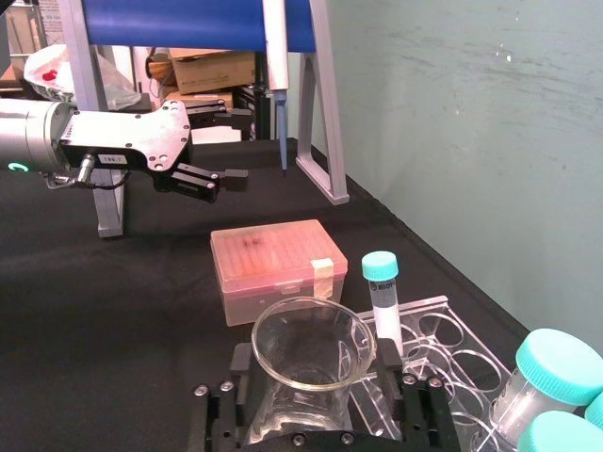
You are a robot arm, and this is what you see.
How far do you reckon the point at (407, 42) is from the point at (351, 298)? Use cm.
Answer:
As the crow flies, the point at (407, 42) to the point at (351, 298) is 70.4 cm.
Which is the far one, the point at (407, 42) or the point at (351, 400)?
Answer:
Of the pair the point at (407, 42) and the point at (351, 400), the one farther out is the point at (407, 42).
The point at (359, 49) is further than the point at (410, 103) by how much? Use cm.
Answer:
The point at (359, 49) is more remote from the camera than the point at (410, 103) by 16.0 cm.
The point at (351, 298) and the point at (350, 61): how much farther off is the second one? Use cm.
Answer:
With the point at (351, 298) set to zero depth, the point at (350, 61) sits at 70.4 cm.
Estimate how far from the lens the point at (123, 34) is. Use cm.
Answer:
The range from the camera to the point at (123, 34) is 39.0 cm.
